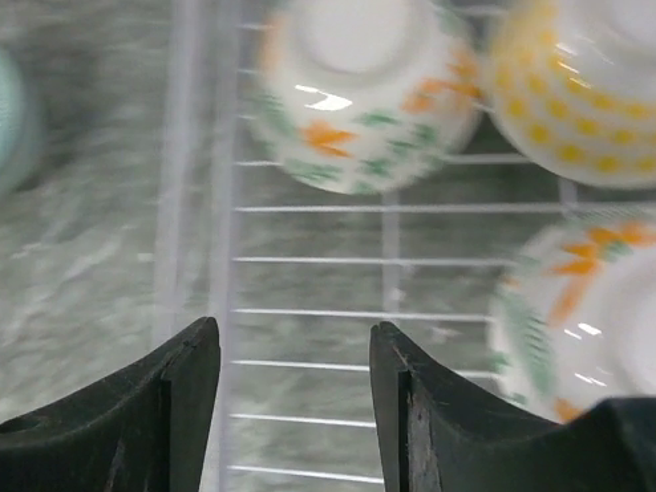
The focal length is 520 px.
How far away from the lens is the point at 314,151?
247 millimetres

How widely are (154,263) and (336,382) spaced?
0.451 feet

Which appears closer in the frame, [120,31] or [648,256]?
[648,256]

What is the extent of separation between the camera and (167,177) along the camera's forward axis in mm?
339

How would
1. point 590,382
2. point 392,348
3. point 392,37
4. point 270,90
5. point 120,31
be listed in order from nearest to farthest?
1. point 392,348
2. point 590,382
3. point 392,37
4. point 270,90
5. point 120,31

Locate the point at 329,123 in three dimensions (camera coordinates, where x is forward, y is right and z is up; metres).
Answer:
(0.233, 0.001, 0.054)

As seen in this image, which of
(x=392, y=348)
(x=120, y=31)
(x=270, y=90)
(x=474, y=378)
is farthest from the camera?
(x=120, y=31)

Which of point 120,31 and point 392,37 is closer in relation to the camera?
point 392,37

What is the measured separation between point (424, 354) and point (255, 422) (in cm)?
21.3

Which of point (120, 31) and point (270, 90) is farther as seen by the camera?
point (120, 31)

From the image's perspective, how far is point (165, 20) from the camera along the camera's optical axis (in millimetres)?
360

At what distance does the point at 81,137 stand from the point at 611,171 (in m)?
0.321

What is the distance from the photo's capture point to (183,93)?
346 mm

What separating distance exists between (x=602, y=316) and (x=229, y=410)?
20.7cm

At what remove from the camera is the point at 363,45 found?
0.223 m

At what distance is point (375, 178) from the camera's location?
25.7 centimetres

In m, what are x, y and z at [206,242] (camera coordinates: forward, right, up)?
(0.326, -0.076, 0.002)

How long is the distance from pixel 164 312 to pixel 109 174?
0.102m

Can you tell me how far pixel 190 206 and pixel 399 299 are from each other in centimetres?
14.4

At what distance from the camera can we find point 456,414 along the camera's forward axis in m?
0.080

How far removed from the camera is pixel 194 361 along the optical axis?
0.113m

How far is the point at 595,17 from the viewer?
20.8 cm

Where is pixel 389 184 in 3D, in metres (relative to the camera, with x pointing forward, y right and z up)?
(0.262, 0.030, 0.030)
